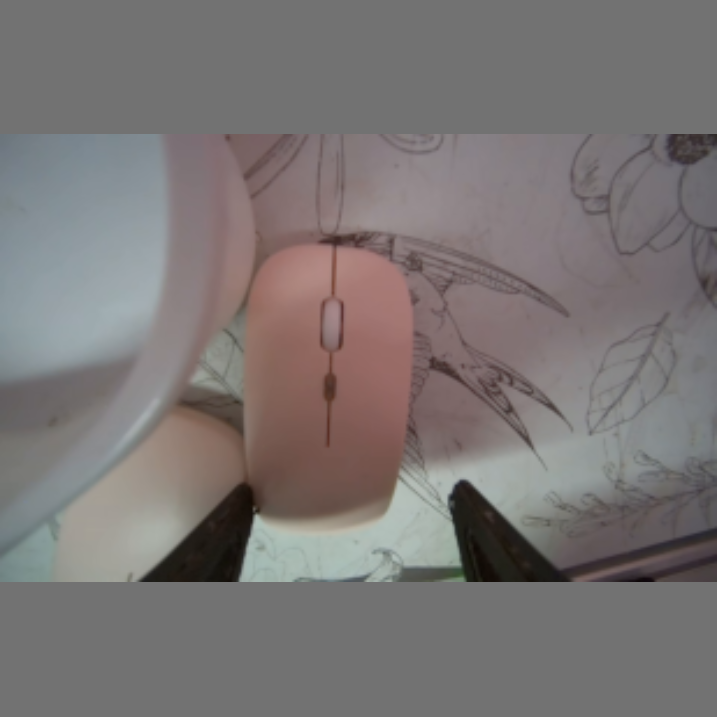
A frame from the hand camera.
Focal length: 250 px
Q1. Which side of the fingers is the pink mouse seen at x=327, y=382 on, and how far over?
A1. I need to move sideways to line up with the pink mouse seen at x=327, y=382, and the move is 0.9 centimetres left.

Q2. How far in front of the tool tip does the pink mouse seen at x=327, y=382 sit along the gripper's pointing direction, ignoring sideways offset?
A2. The gripper's remaining advance to be level with the pink mouse seen at x=327, y=382 is 1.0 centimetres.

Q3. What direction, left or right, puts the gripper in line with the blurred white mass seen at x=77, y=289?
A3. To line up with the blurred white mass seen at x=77, y=289, the gripper must shift left.

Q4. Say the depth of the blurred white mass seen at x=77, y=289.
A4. From where the picture was taken, the blurred white mass seen at x=77, y=289 is about 6.0 centimetres away.

